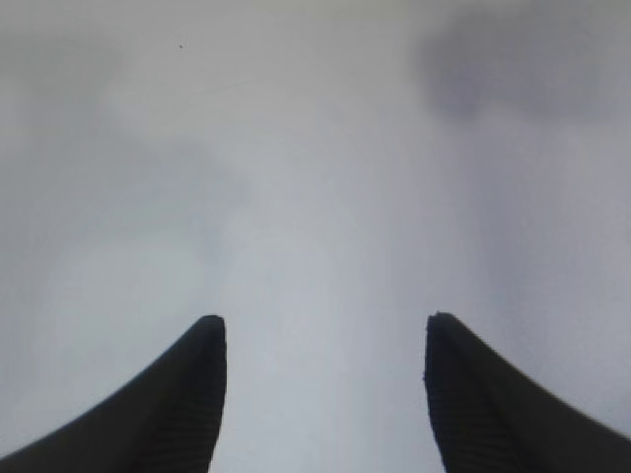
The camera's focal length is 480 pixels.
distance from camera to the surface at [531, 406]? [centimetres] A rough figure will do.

8

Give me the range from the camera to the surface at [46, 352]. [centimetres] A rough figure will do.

36

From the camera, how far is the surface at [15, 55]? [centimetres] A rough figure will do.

36

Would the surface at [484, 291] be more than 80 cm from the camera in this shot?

Nope

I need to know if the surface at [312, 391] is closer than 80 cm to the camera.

Yep

